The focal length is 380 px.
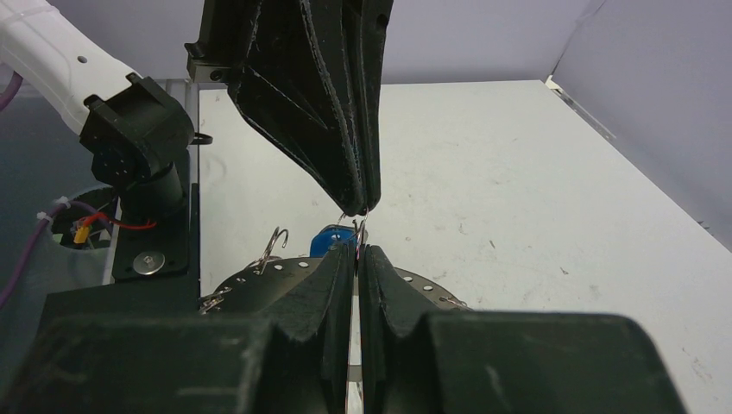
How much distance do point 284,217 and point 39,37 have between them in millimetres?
275

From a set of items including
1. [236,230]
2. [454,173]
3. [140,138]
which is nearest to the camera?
[140,138]

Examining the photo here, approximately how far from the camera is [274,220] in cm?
45.3

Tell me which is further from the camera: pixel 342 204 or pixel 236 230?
pixel 236 230

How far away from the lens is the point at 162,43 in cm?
57.6

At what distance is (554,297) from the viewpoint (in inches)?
16.97

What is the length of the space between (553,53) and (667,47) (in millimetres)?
224

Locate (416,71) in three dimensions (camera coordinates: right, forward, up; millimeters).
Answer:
(106, 745, 270)

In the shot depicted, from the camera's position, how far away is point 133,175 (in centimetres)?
34.3

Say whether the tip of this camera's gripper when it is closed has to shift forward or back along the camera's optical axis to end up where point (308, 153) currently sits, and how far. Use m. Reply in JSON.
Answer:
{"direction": "forward", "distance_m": 0.021}

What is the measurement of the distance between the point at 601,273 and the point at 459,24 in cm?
49.5

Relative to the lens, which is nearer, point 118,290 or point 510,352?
point 510,352

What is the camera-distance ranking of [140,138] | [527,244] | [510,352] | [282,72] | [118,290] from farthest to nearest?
[527,244]
[118,290]
[140,138]
[282,72]
[510,352]

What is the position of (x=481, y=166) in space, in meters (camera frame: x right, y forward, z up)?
(0.184, 0.584, 0.063)

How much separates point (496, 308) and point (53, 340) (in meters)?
0.429

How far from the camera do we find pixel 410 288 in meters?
0.098

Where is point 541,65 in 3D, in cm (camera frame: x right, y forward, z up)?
(39.2, 81.8, 31.1)

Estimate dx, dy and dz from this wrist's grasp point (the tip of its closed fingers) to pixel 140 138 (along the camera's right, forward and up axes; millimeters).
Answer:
(-190, 172, 77)

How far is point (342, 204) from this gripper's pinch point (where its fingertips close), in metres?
0.026

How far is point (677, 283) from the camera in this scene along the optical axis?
1.553 feet

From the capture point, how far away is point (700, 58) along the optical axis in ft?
1.870

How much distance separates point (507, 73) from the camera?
0.812 m

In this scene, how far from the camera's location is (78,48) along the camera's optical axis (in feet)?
1.057

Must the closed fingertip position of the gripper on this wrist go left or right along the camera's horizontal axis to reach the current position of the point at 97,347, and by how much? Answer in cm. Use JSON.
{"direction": "left", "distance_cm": 2.0}

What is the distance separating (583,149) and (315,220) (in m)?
0.505

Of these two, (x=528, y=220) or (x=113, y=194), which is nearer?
(x=113, y=194)

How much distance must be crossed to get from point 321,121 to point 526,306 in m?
0.359
